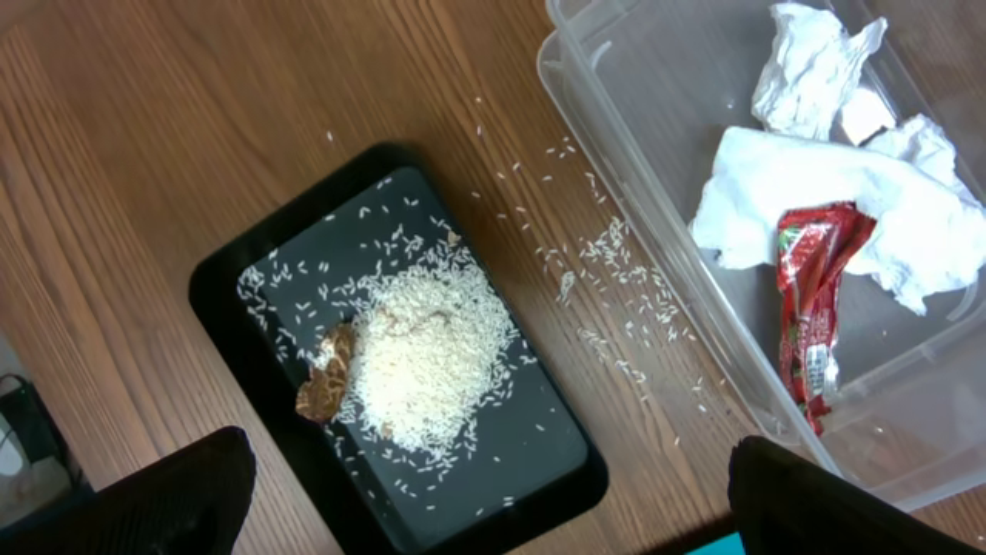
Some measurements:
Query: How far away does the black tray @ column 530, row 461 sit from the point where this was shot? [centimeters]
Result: approximately 36.0 centimeters
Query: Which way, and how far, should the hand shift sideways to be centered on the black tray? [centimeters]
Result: 2.6 centimeters to the right
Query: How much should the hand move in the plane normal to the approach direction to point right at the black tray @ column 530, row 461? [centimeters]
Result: 2.6 centimeters to the right, 20.4 centimeters down
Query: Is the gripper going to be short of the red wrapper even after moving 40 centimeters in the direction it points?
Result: no
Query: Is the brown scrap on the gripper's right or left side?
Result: left
